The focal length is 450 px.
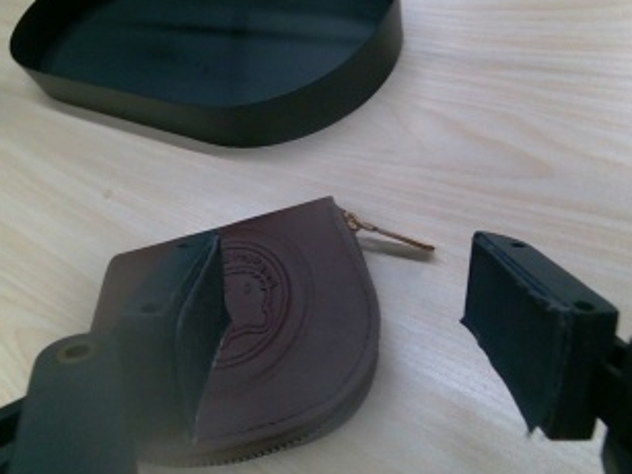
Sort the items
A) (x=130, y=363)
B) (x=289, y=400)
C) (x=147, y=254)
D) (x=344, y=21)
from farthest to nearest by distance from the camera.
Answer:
(x=344, y=21) → (x=147, y=254) → (x=289, y=400) → (x=130, y=363)

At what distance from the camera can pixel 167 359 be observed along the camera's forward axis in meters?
0.07

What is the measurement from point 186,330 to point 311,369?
0.07m

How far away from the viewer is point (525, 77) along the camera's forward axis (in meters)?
0.22

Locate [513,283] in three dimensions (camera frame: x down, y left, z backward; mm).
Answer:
(8, -36, -81)

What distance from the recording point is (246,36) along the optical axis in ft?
0.96

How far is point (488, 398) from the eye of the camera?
149mm

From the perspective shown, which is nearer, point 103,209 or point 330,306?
point 330,306

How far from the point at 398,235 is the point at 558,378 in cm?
11.3

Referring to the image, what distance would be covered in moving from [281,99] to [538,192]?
0.395 feet

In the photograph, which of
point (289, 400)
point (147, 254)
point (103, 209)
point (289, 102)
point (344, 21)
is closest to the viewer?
point (289, 400)

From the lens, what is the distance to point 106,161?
0.26 metres

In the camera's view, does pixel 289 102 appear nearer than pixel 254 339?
No

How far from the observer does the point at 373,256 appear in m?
0.19

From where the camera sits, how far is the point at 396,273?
0.18m

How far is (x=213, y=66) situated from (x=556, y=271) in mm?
258

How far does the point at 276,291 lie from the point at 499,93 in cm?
14.8

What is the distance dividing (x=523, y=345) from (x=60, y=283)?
0.22 m

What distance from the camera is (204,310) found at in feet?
0.29

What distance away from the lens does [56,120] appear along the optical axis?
0.30 m

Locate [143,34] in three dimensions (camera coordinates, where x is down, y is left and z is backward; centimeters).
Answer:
(-15.2, 12.9, -33.0)

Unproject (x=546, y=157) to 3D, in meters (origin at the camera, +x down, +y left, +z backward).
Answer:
(-0.034, -0.099, -0.193)

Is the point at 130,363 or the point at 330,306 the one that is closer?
the point at 130,363
